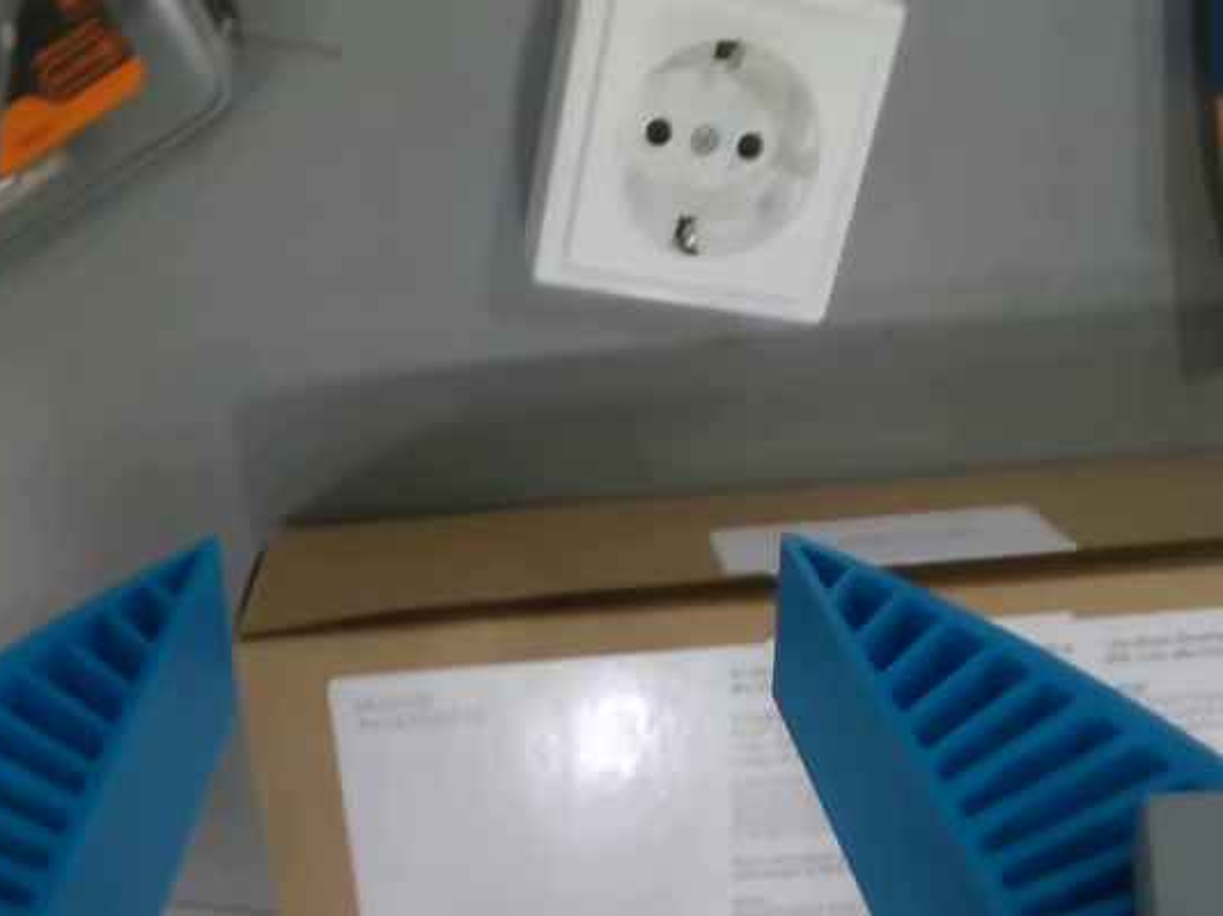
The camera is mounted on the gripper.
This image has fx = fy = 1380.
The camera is 32.6 cm above the tabletop.
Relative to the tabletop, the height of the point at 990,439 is 0.0 cm.
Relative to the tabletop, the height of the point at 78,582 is 0.0 cm.
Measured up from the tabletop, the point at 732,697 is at 6.2 cm.
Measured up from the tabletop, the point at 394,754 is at 6.2 cm.
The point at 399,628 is 6.0 cm above the tabletop.
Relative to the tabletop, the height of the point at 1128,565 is 6.0 cm.
